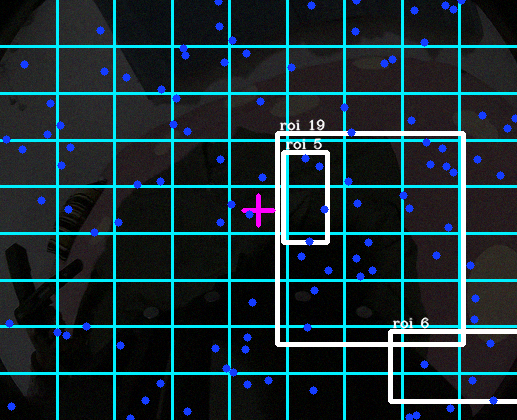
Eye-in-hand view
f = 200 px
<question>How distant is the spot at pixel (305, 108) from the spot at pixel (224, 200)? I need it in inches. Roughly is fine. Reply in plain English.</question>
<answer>10 inches</answer>
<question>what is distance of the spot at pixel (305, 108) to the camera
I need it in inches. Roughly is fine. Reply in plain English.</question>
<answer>It's 14 inches away.</answer>
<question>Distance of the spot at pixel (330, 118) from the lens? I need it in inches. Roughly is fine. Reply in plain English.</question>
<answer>That's 12 inches.</answer>
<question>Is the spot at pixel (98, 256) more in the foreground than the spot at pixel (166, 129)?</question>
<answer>yes</answer>
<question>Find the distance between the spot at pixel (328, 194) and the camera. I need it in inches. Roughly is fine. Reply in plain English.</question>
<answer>Depth: 7 inches.</answer>
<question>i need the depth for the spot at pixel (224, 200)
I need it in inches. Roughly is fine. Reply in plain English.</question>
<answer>The depth is 10 inches.</answer>
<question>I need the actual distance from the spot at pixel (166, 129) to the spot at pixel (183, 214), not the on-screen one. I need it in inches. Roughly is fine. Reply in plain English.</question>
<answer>Around 20 inches.</answer>
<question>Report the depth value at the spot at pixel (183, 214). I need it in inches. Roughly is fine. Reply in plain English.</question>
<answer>11 inches.</answer>
